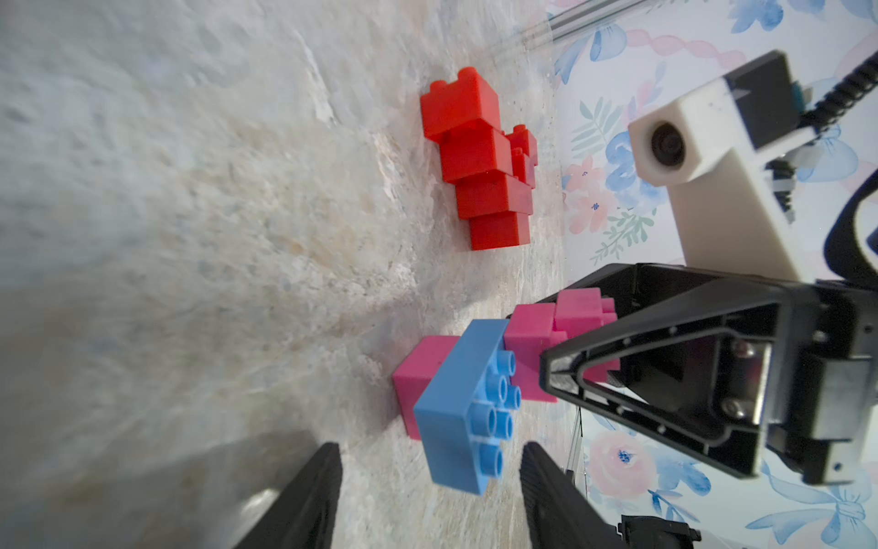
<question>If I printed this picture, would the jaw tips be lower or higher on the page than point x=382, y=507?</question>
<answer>higher</answer>
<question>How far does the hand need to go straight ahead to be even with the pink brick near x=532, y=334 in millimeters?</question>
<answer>around 40 millimeters</answer>
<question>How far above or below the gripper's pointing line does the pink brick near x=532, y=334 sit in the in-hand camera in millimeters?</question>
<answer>12 millimeters up</answer>
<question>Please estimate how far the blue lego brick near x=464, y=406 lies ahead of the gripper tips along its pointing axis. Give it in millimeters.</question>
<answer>around 7 millimeters</answer>
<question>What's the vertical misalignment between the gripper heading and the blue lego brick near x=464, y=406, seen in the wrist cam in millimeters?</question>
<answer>11 millimeters up</answer>
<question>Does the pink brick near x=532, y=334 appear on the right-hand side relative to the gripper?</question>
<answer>yep</answer>
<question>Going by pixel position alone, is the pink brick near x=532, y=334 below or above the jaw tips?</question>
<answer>above</answer>
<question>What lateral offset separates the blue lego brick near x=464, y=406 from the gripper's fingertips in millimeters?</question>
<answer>10 millimeters to the right</answer>
